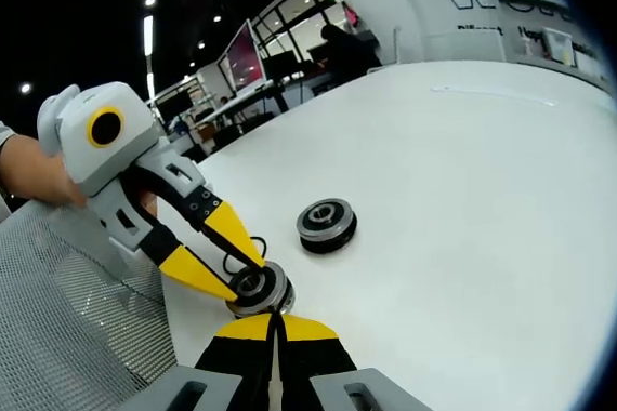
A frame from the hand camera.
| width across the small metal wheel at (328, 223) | 4 centimeters |
